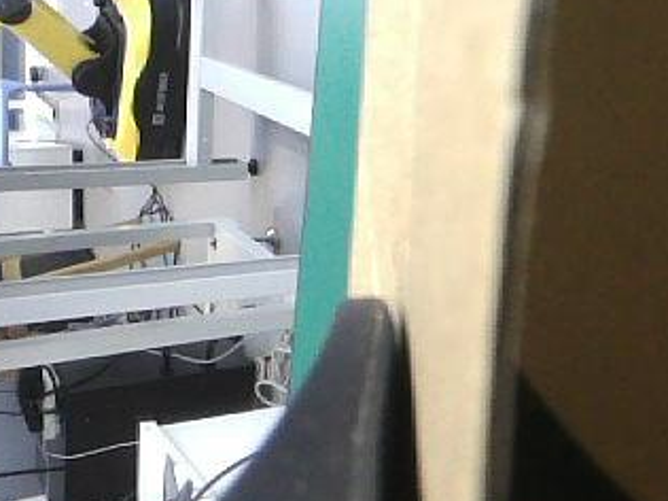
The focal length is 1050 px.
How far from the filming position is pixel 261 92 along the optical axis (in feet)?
5.301

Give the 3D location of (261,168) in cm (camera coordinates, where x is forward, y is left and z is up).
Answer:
(176.8, 12.1, 13.7)

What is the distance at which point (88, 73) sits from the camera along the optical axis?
1721 millimetres

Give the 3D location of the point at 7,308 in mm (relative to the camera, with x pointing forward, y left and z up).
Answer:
(1114, 330, -56)

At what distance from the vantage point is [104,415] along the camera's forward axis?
1.692 m

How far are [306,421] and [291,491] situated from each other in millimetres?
11

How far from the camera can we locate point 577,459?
85 millimetres

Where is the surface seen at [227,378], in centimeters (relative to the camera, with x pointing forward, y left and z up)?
(177.5, 17.1, -20.5)

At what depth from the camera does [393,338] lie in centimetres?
10.8

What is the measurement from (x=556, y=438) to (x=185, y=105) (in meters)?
1.688

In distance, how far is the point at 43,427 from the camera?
1694 mm

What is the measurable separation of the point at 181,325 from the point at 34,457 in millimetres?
527

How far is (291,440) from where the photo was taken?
0.295 ft

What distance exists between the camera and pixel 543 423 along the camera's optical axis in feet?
0.298

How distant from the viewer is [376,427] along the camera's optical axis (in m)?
0.091
